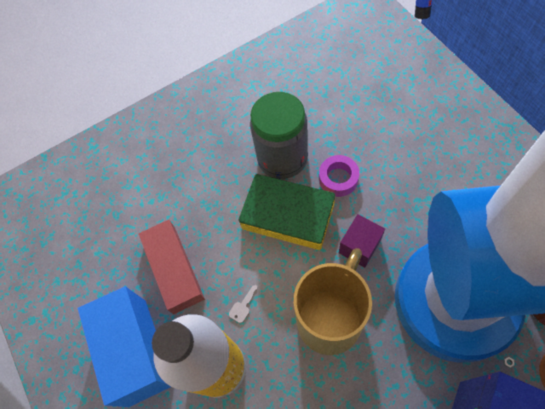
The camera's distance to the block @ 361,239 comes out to fifty-six centimetres.
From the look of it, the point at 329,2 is seventy-seven centimetres from the camera.
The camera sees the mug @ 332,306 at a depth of fifty-six centimetres.
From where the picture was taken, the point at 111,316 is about fifty-one centimetres away.
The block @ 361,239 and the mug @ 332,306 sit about nine centimetres from each other.
